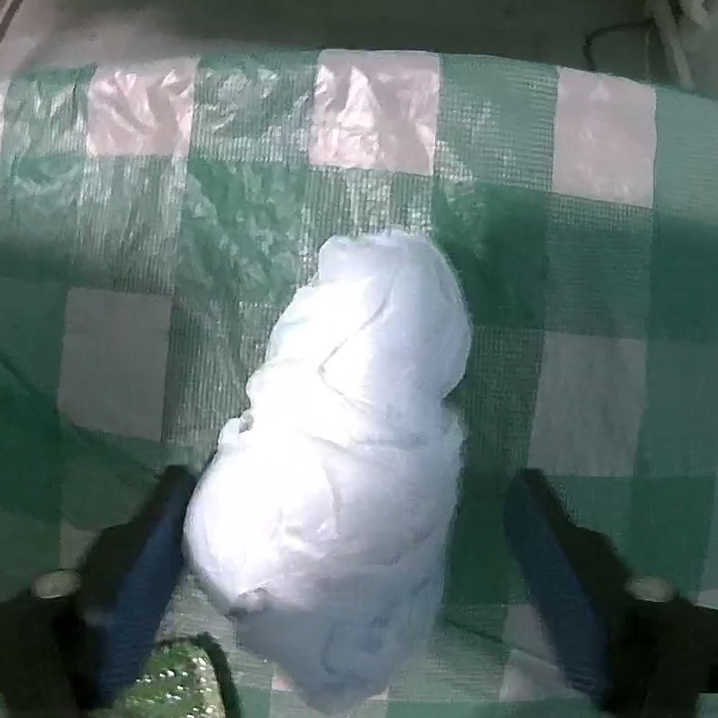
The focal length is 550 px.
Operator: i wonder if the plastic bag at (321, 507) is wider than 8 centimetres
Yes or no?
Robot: No.
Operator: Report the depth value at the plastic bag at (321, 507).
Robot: 8.2 centimetres.
